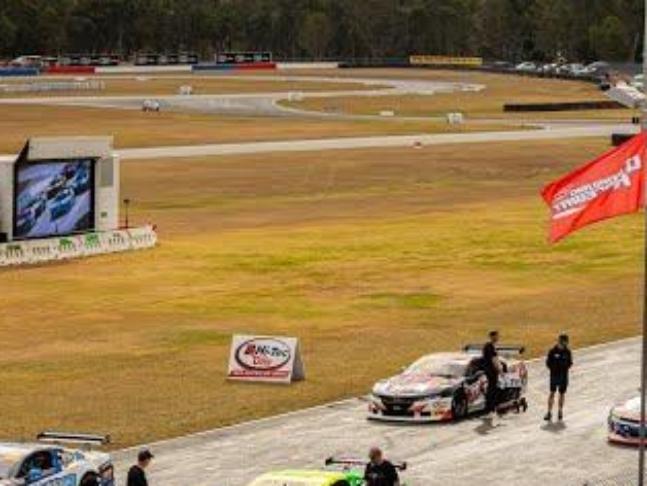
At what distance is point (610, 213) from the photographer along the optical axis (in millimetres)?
22456

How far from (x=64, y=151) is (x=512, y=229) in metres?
15.1

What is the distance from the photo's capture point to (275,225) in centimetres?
5855

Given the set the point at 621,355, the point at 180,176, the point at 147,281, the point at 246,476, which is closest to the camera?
the point at 246,476

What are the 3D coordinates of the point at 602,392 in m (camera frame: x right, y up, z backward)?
(4.57, -2.44, -30.74)

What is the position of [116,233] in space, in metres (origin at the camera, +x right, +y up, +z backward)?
(-5.62, 0.24, -52.05)

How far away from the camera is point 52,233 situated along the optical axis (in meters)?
50.4

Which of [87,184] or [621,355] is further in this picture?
[87,184]

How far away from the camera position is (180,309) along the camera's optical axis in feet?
138

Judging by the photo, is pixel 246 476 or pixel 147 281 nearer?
pixel 246 476

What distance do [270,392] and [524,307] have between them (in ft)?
36.2

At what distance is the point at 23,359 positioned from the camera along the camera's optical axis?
36544 millimetres

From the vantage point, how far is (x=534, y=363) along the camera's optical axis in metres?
34.2

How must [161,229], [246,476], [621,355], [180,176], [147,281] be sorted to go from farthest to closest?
[180,176], [161,229], [147,281], [621,355], [246,476]

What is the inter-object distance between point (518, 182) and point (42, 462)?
4908 cm

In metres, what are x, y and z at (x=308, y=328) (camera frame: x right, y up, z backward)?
(-0.32, -1.80, -39.86)

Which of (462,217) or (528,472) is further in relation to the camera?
(462,217)

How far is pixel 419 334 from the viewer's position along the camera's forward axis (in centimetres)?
3832

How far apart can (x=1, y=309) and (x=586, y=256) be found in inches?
639

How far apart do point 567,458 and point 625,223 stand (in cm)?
3234

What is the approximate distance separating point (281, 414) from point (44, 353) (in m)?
8.77

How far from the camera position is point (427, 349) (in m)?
36.5

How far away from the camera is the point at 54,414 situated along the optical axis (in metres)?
31.2
